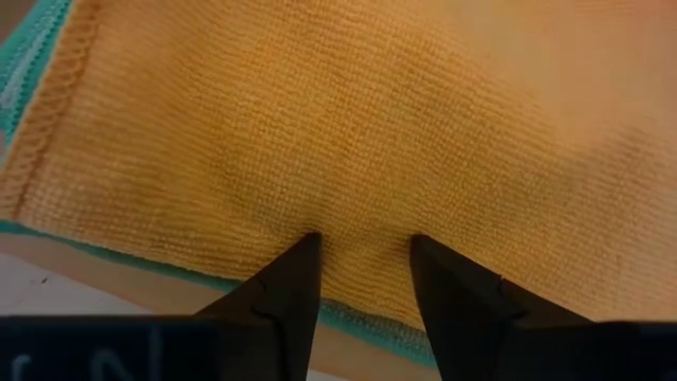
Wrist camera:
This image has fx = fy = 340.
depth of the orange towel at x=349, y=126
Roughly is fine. 10 cm.
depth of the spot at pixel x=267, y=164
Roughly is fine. 10 cm.
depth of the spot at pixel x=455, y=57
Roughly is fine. 10 cm.
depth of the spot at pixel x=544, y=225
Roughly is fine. 11 cm.
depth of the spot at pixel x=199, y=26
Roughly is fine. 10 cm.
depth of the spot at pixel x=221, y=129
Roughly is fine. 10 cm.
